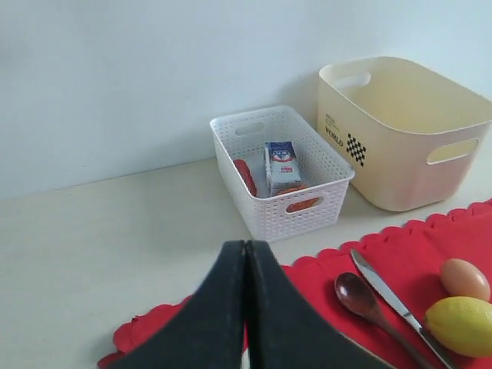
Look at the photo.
pos of the egg relative to cam, x right, y down, z forward, in cm
(23.8, 12.1, 41.7)
With the camera at the origin and axes x right, y down, z forward, what are the coordinates of the yellow lemon in cm?
(20.5, 14.7, 36.6)
